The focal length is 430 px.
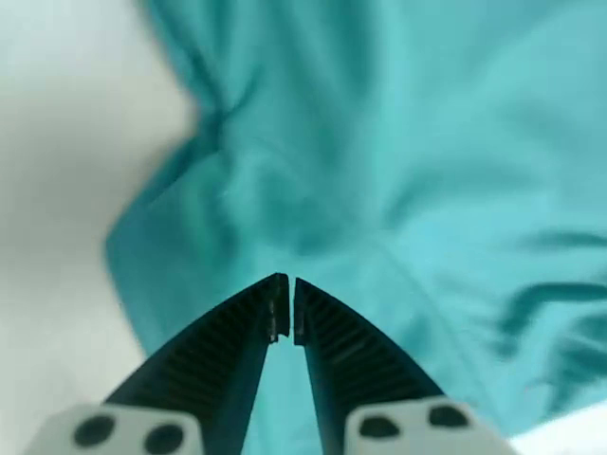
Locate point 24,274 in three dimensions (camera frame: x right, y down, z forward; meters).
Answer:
(-0.092, 0.015, 0.136)

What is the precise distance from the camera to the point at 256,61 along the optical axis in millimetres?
127

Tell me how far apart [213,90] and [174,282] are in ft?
0.206

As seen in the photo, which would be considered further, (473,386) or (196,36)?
(473,386)

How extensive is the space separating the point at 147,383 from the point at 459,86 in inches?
4.63

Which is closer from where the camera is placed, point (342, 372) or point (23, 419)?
point (342, 372)

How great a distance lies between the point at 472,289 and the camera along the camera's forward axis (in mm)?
150

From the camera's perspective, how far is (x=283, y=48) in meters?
0.127

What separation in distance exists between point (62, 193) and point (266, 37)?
0.256ft

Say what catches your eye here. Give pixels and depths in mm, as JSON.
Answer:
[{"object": "teal shirt", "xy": [427, 143], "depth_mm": 136}]

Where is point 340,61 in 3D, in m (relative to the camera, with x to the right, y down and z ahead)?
(0.008, -0.050, 0.127)

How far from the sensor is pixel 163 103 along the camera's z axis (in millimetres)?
128

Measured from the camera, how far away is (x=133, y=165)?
13.2 cm

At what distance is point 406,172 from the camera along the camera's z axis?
0.137 m

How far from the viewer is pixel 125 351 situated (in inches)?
5.73

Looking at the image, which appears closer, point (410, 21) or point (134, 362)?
point (410, 21)

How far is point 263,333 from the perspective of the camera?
4.46 inches
